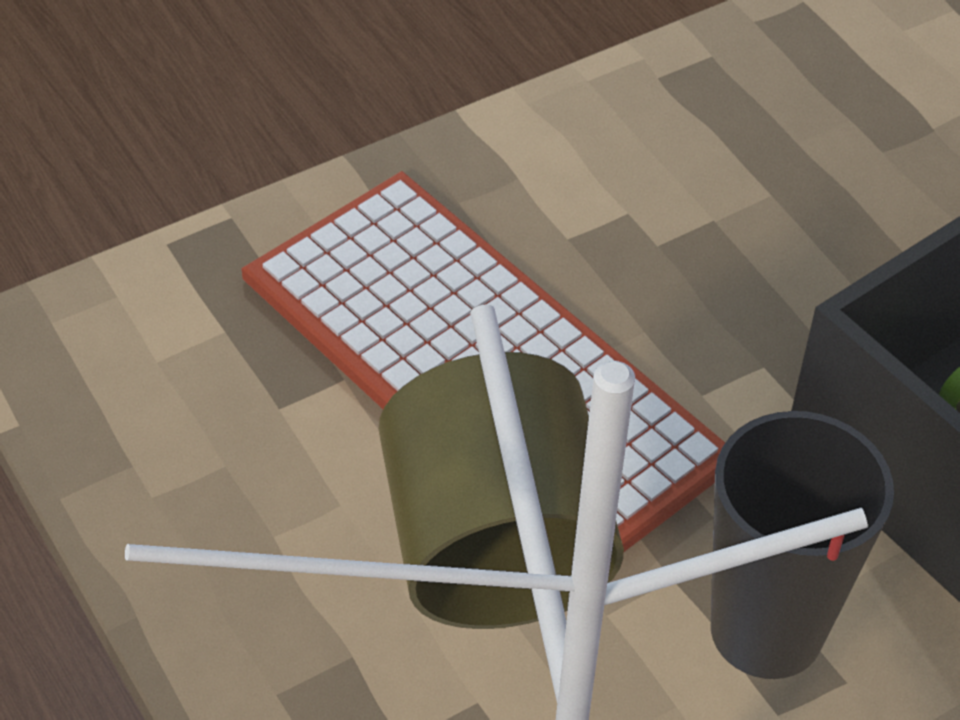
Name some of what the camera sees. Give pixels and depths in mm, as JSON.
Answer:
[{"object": "mug", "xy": [473, 486], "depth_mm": 830}]

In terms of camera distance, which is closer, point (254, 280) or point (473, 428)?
point (473, 428)

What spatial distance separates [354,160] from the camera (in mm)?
1340

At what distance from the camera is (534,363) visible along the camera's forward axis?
87.0cm

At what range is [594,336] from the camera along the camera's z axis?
4.039 feet

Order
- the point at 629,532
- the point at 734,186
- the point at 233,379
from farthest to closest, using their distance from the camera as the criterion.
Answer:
the point at 734,186, the point at 233,379, the point at 629,532

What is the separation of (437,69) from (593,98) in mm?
923

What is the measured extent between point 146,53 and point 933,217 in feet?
3.945

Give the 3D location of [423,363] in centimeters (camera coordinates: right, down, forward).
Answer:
(-3.3, 0.2, 121.1)

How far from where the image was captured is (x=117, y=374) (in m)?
1.221

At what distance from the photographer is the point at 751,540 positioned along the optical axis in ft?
2.397

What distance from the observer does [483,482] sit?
0.829 m

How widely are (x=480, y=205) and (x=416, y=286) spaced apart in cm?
9.3

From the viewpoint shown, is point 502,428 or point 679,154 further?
point 679,154

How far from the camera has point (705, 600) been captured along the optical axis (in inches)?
44.52

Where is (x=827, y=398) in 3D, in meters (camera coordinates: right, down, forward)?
(0.194, 0.022, 1.144)

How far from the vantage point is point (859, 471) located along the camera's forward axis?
76.4cm

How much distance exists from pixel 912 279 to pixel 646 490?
7.50 inches
